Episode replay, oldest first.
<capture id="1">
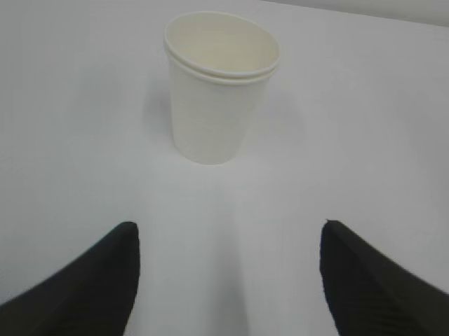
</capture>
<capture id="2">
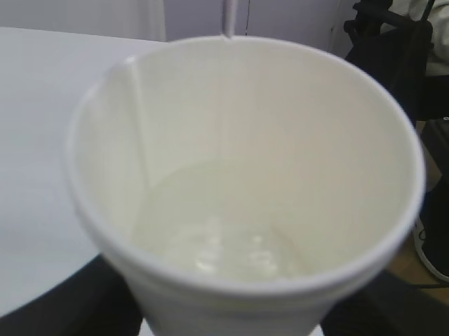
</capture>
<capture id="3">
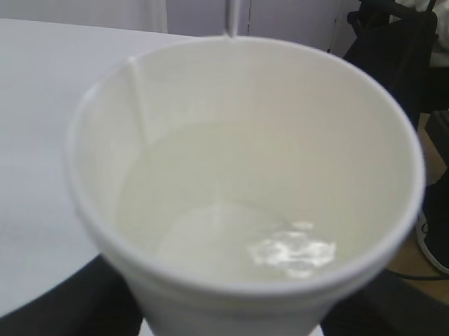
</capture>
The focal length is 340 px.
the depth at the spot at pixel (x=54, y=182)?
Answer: It's roughly 0.322 meters from the lens.
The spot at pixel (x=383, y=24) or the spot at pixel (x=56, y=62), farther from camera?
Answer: I think the spot at pixel (x=383, y=24).
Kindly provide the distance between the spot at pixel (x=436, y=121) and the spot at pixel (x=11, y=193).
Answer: Approximately 0.442 meters.
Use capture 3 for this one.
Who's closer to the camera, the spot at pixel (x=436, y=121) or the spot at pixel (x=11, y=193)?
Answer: That would be the spot at pixel (x=11, y=193).
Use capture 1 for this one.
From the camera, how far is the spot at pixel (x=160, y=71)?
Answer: Roughly 0.332 meters.
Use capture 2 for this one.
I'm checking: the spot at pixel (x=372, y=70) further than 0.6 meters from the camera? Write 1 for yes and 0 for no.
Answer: 1
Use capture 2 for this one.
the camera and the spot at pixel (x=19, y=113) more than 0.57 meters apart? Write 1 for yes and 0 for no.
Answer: 0
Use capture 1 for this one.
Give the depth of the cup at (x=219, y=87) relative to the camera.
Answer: 0.197 meters or so.
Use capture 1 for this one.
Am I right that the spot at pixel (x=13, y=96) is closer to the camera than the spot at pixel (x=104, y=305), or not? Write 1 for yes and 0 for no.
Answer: 0
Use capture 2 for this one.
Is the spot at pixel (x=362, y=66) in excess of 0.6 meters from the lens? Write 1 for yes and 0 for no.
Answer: 1
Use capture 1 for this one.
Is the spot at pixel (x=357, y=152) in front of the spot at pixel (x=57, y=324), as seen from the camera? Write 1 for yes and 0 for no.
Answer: 0
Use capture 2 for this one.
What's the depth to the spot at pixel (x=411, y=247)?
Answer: Close to 1.174 meters.
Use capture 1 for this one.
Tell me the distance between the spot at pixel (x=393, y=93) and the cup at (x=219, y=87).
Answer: About 0.256 meters, straight-line.
